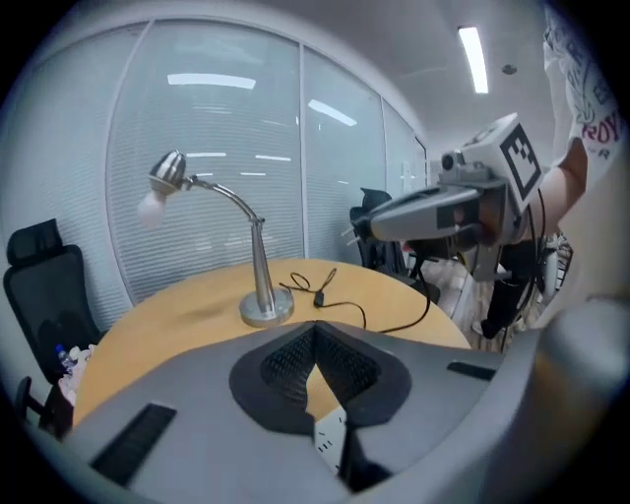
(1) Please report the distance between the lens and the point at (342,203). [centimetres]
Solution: 114.9 cm or so.
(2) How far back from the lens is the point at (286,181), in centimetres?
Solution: Looks like 84.5 cm.
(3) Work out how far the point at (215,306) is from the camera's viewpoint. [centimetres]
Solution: Its depth is about 39.1 cm.
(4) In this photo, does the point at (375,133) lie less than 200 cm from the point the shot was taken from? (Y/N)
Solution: Y
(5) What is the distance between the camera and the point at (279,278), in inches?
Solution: Around 23.7 in.
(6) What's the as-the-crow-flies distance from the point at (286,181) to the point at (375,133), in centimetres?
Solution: Just about 120.5 cm.
